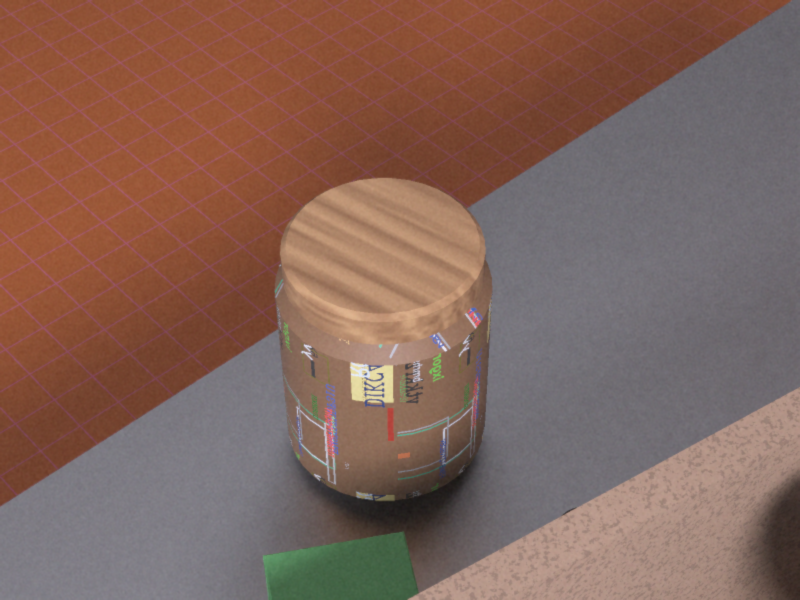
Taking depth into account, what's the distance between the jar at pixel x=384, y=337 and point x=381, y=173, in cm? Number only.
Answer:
115.9
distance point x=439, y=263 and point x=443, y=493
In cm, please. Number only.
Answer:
10.4
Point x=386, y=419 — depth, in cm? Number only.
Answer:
51.9
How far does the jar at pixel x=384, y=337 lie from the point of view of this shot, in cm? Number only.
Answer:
49.3
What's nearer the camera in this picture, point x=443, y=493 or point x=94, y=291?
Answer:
point x=443, y=493
